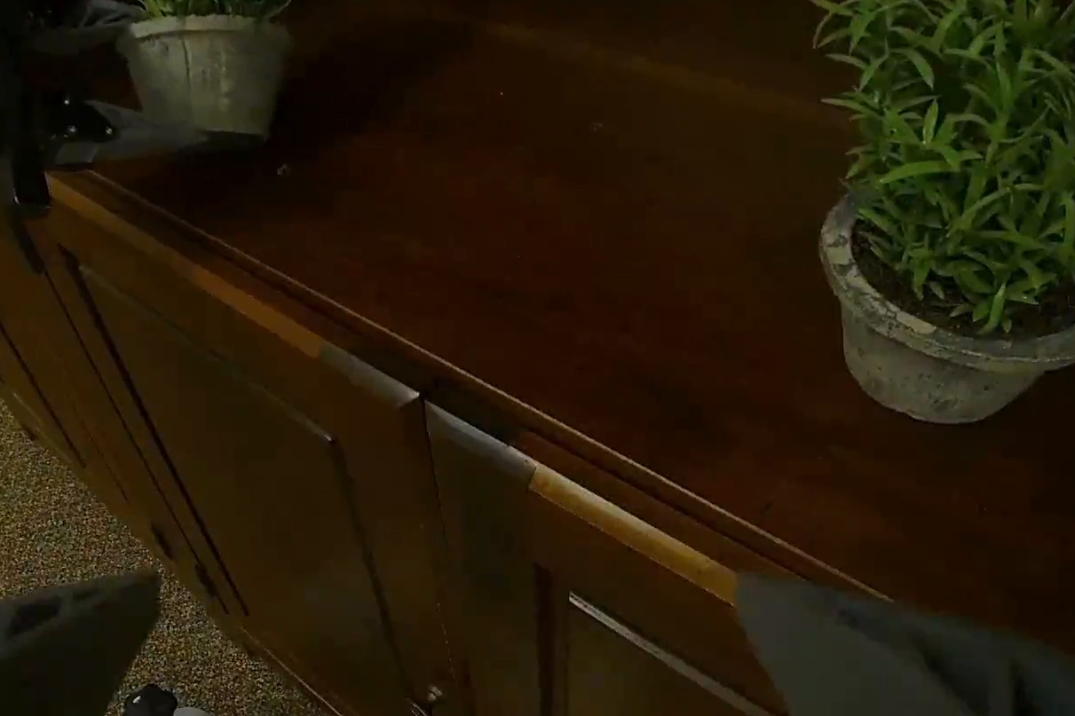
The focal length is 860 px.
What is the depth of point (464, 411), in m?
0.35
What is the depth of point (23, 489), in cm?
133.6
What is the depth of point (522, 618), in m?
0.41
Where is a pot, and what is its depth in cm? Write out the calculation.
Pixel: (203, 76)
Endpoints: (131, 81), (282, 78)
Span in pixels = √((282 - 131)² + (81 - 78)²) = 151 px
True span ≈ 8.1 cm
Distance = focal length · true span / span in pixels = 860 · 8.1 / 151 = 46.1 cm
